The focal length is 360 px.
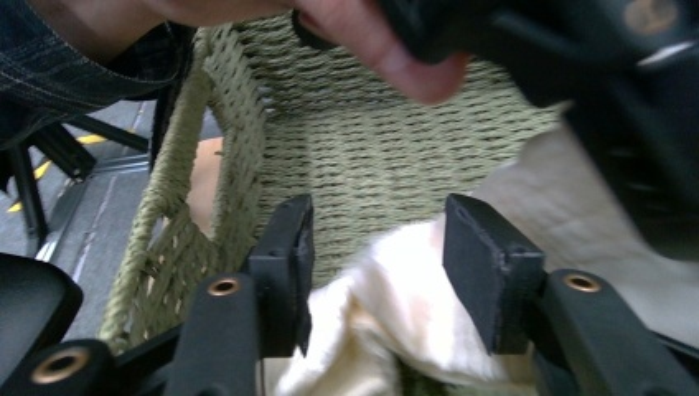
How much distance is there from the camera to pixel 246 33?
266 millimetres

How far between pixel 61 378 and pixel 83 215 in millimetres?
1390

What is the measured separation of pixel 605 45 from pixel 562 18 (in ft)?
0.034

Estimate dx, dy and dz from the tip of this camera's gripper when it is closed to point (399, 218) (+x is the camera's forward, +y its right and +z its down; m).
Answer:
(0.141, 0.027, 0.008)

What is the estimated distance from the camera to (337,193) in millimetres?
271

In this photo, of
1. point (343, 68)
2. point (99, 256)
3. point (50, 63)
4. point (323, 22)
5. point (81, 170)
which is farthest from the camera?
point (81, 170)

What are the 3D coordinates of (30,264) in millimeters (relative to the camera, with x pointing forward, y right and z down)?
(233, -209, 44)

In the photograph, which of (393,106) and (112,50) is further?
(393,106)

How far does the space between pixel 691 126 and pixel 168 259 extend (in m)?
0.159

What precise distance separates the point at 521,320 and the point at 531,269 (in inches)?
0.46

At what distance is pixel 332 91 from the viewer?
312 mm

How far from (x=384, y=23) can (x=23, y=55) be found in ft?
0.386

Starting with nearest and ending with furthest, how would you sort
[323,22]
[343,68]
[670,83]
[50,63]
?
[670,83], [323,22], [50,63], [343,68]

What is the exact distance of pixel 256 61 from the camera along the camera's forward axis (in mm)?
284

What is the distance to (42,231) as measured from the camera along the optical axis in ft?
3.698

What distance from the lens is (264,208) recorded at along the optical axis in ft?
0.886

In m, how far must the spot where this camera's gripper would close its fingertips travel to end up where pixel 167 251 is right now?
0.085

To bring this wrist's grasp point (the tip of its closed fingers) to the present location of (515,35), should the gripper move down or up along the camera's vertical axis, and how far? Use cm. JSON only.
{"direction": "up", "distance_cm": 4.2}

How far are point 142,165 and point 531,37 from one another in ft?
4.631

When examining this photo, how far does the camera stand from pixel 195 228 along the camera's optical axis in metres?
0.162

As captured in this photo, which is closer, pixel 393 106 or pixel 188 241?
pixel 188 241

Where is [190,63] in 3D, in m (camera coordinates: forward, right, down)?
(0.186, -0.083, -0.070)

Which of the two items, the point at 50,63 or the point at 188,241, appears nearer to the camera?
the point at 50,63

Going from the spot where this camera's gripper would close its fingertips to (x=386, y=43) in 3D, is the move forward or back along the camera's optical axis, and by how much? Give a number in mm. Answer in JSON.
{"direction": "back", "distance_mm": 20}

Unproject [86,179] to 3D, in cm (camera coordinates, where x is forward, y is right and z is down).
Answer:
(125.5, -92.6, -6.6)

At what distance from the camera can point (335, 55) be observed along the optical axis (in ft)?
0.945

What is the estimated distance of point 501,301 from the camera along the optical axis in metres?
0.071
